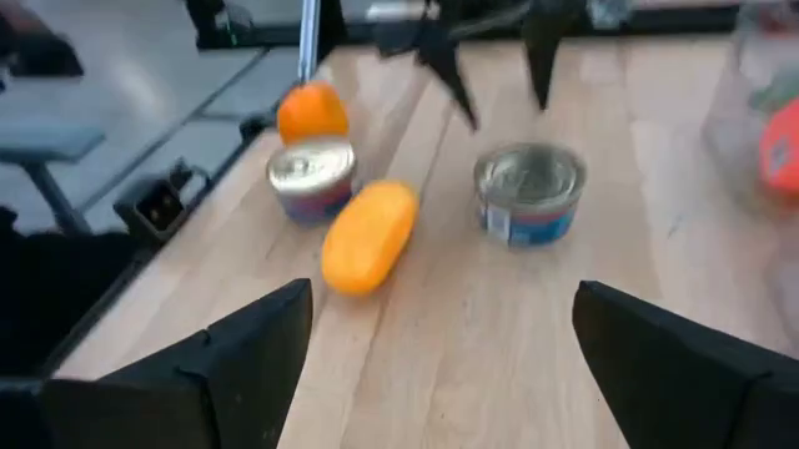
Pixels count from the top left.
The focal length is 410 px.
### Does aligning the hand with the small can located at 312,168 involve moving right?
No

### What is the current distance between the fingertips and the tin can located at 531,173? A rough figure will do. Say it as you would aloud.
Twenty-three centimetres

### how much further does the gripper need to advance to be level with the small can located at 312,168
A rough figure will do. Say it as you would aloud.
Twenty-seven centimetres

